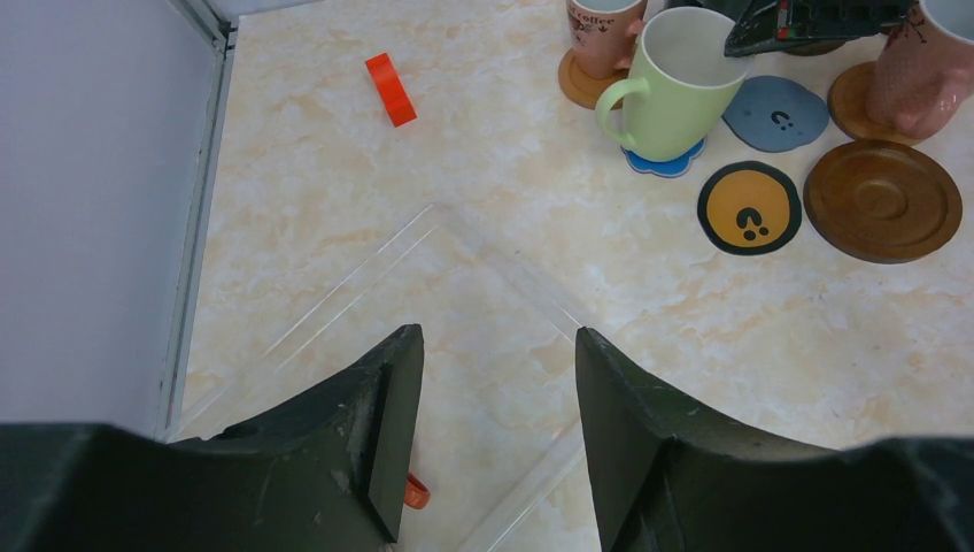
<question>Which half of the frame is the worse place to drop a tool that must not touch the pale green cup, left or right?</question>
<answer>right</answer>
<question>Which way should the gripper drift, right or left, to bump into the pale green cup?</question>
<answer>right</answer>
